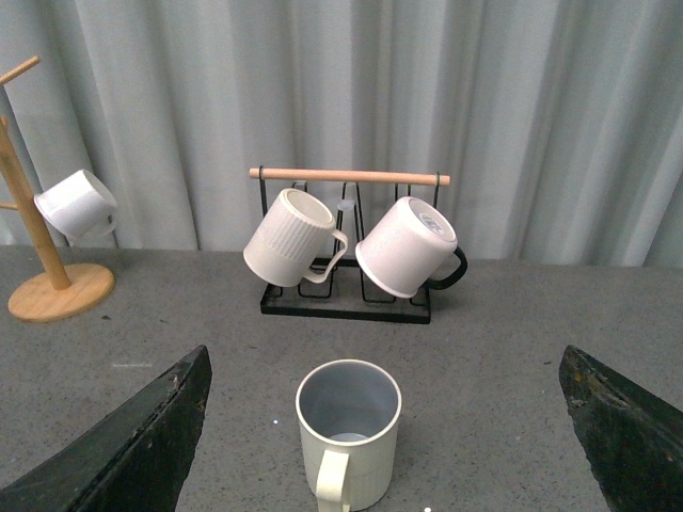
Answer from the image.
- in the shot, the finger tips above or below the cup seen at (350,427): Above.
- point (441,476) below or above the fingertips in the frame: Below.
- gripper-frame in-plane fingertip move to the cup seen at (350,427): 0.1 centimetres left and 27.1 centimetres down.
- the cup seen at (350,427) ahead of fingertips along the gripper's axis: 19.6 centimetres.
